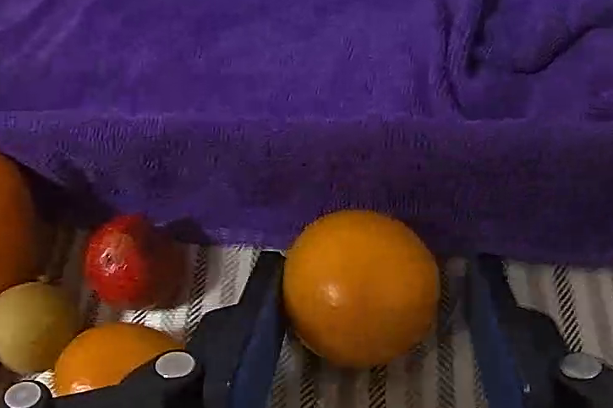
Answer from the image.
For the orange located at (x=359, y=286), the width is 3 centimeters.
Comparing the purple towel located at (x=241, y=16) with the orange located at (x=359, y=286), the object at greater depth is the purple towel.
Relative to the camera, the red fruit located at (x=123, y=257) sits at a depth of 11 centimeters.
